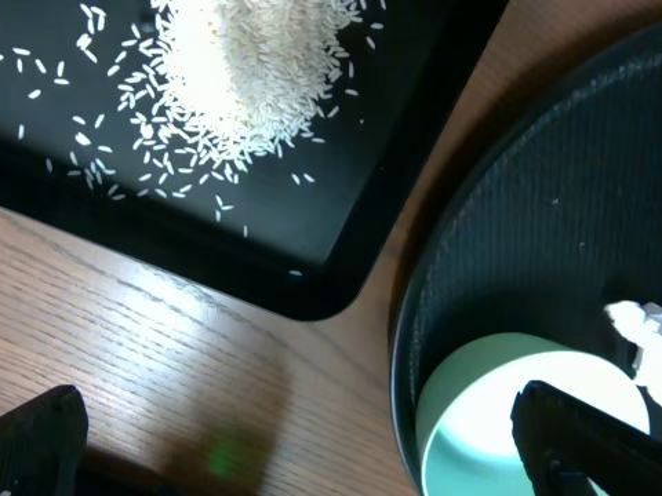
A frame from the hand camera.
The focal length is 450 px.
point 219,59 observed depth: 205 millimeters.
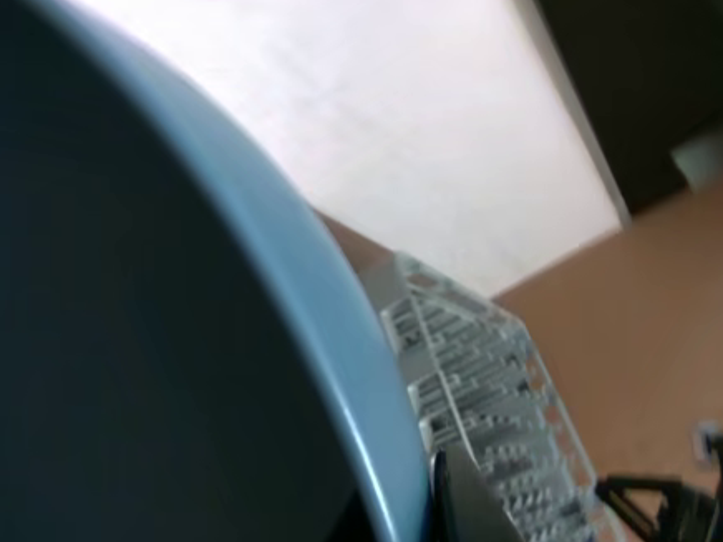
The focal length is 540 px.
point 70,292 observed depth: 128 millimeters.
